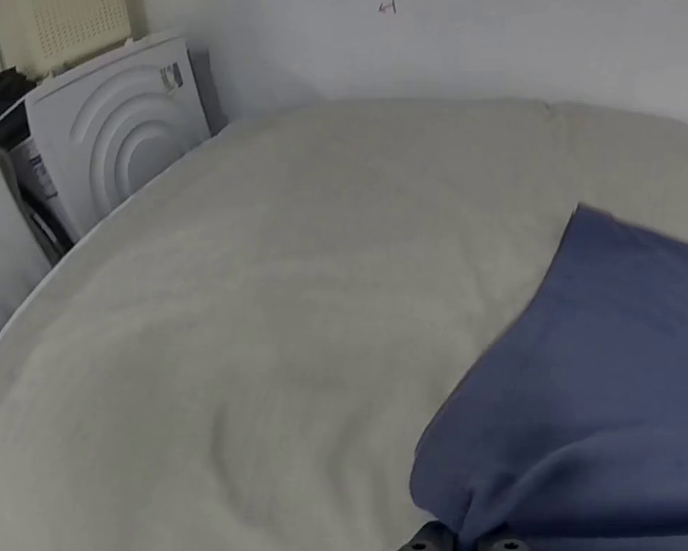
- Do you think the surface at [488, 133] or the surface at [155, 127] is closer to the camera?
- The surface at [488, 133].
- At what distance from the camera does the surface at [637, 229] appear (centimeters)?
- 36.2 centimetres.
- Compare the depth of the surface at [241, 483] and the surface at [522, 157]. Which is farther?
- The surface at [522, 157].
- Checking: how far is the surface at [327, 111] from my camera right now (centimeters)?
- 98.0 centimetres.
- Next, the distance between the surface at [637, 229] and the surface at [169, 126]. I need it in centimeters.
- 118.3 centimetres.
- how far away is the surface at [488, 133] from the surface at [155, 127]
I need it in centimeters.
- 89.6 centimetres.
